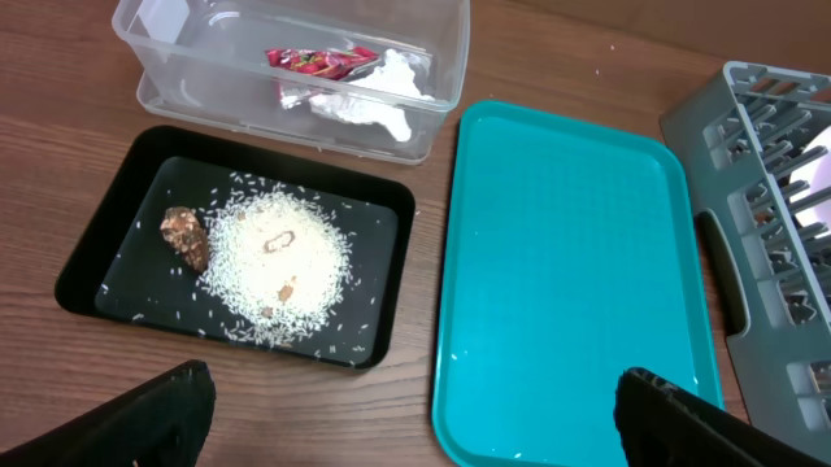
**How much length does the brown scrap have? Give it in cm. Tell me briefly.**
About 6.0 centimeters.

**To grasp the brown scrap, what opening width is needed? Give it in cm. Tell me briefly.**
Around 3.0 centimeters across.

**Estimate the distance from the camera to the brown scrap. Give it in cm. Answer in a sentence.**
That's 37.7 centimeters.

